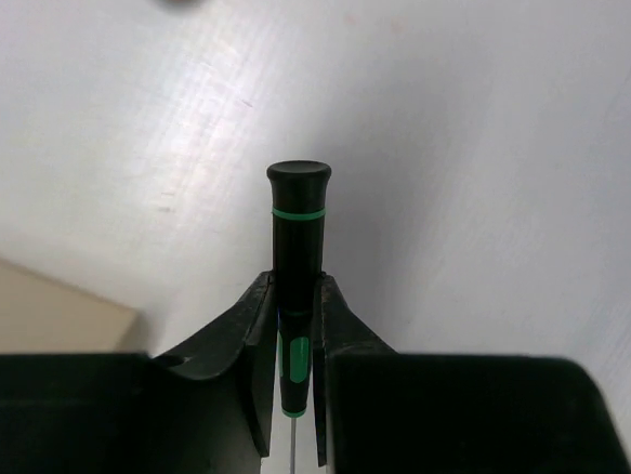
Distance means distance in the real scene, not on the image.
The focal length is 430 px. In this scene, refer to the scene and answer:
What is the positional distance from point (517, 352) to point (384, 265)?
0.100m

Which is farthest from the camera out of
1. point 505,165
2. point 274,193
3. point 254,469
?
point 505,165

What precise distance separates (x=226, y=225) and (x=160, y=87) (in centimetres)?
7.3

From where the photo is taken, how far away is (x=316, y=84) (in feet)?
0.674

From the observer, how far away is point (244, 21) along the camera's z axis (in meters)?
0.196

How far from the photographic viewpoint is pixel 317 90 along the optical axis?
0.676 feet

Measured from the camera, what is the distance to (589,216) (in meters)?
0.234

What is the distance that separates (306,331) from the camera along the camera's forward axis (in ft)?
0.477

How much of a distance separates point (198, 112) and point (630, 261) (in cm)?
25.2

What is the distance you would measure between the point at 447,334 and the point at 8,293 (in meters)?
0.234

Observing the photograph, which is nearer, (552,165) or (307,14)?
(307,14)

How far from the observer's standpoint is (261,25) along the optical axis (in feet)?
0.646

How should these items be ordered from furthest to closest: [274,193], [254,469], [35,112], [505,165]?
[505,165], [35,112], [274,193], [254,469]

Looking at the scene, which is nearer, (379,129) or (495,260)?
(379,129)

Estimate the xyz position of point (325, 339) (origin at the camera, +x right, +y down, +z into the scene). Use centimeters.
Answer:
(0.2, 2.1, 8.8)

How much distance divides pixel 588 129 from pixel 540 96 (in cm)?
3.3

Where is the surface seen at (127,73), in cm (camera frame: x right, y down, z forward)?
(-8.8, -7.7, 19.6)

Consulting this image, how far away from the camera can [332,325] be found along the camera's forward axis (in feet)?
0.314

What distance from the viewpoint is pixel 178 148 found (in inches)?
8.12

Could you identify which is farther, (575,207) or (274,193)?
(575,207)

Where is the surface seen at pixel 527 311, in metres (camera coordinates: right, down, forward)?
(0.122, 0.043, 0.244)

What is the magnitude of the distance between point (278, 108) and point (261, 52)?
2.7 centimetres

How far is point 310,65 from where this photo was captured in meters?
0.203
